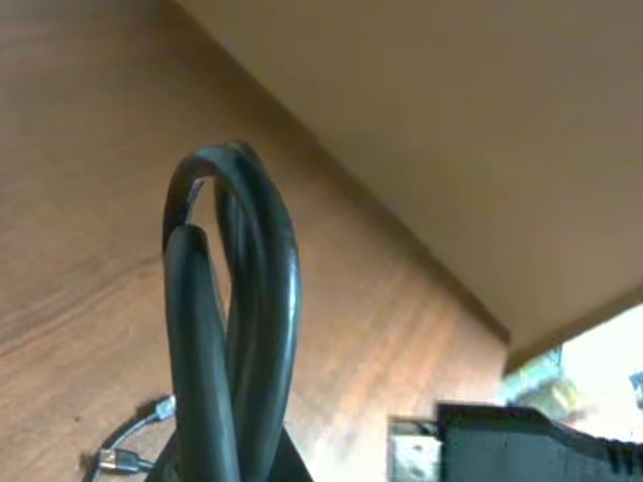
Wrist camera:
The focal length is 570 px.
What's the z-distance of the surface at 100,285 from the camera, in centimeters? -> 47.9 cm
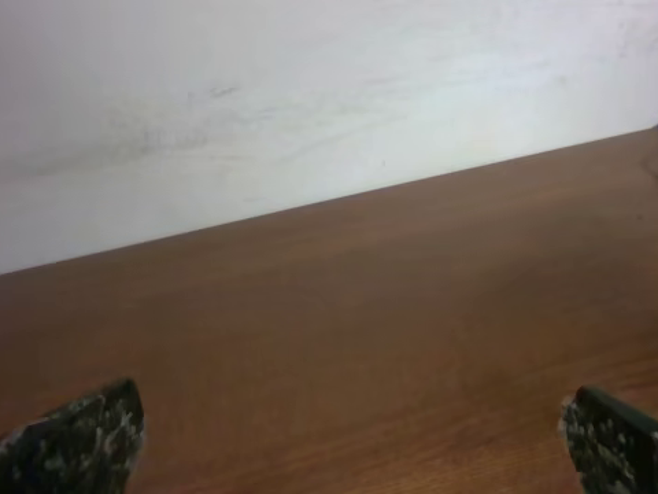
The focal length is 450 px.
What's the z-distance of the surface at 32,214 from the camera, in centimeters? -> 60.3 cm
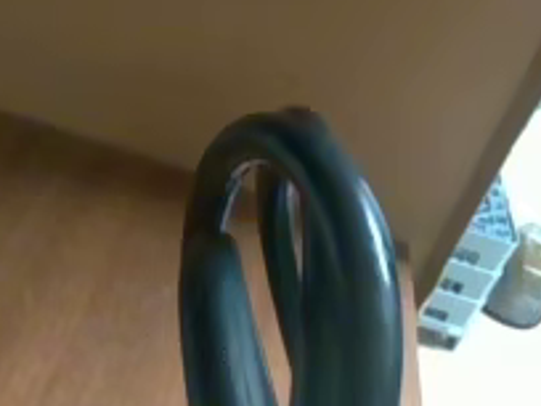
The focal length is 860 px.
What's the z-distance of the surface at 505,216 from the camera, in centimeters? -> 228.7 cm
